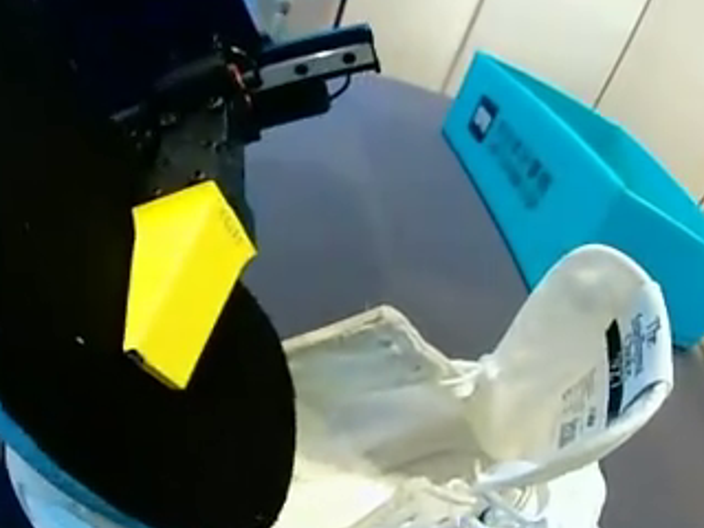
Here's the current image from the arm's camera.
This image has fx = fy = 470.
Need depth of pixel (192,504) from the camera. Use mm. Roughly is fine. Format: JSON Answer: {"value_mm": 79}
Work out how far pixel (201,177) is from the camera's viewpoint. Use mm. Roughly is fine. Format: JSON Answer: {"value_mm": 95}
If I'm looking through this camera, how far away is pixel (381,282) (mm)? Roughly is fine. Format: JSON Answer: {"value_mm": 354}
what's the real distance pixel (190,353) to pixel (654,201)
Use mm. Roughly is fine. Format: JSON Answer: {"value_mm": 704}
Distance, pixel (201,177) to pixel (566,381) (mm)? Roughly is fine. Format: JSON Answer: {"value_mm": 127}
Which one is deeper in the image, pixel (322,196) or pixel (190,353)? Format: JSON Answer: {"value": "pixel (322,196)"}
What's nearer the camera in this picture, pixel (566,381) or pixel (654,201)? Format: JSON Answer: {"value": "pixel (566,381)"}
Give an estimate of the distance between pixel (381,282) and pixel (192,504). Use mm. Roughly is fine. Format: JSON Answer: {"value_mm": 282}
